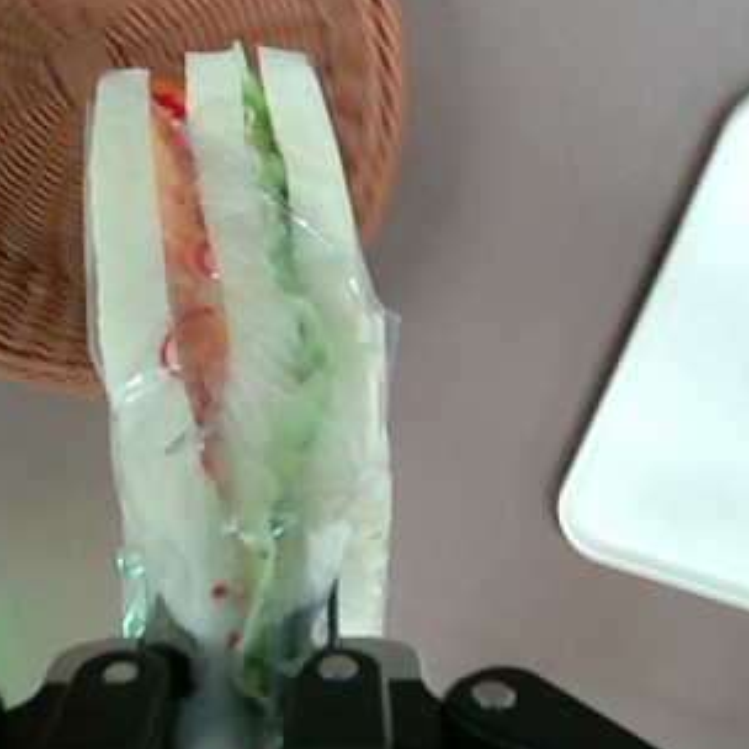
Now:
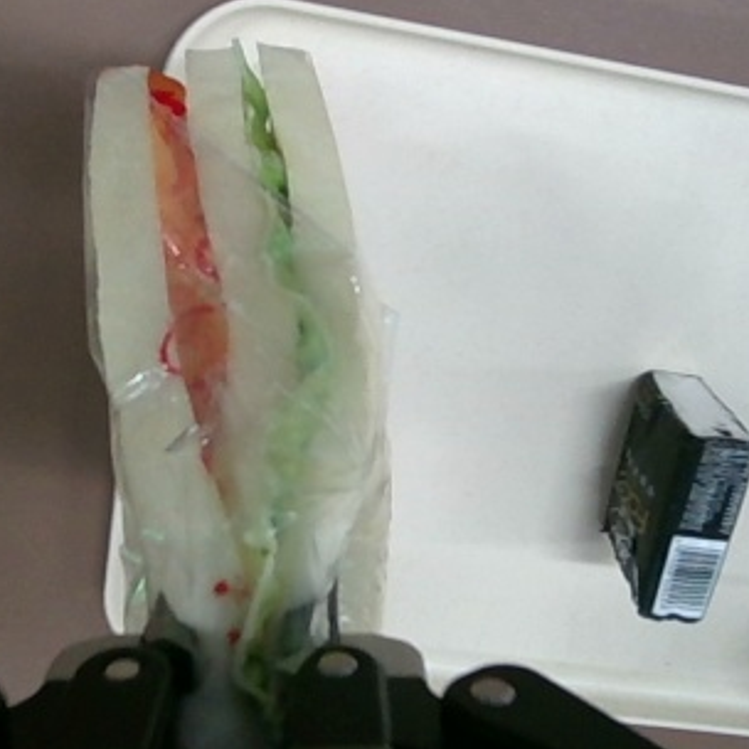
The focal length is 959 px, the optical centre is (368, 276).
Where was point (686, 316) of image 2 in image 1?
out of view
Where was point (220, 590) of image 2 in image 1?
moved
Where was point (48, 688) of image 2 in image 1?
on the gripper
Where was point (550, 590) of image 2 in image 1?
out of view
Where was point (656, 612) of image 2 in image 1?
out of view
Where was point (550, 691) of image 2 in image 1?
on the gripper
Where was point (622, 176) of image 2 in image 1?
out of view
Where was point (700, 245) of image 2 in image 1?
out of view
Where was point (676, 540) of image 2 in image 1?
out of view
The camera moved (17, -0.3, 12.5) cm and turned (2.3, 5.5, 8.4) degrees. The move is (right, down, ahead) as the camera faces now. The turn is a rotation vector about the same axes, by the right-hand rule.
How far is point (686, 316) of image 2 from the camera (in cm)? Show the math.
Same point in image 1: out of view, so can't triangulate
Depth ≈ 35.8 cm
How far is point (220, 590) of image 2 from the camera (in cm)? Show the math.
Same point in image 1: it moved, so can't triangulate
Depth ≈ 13.0 cm
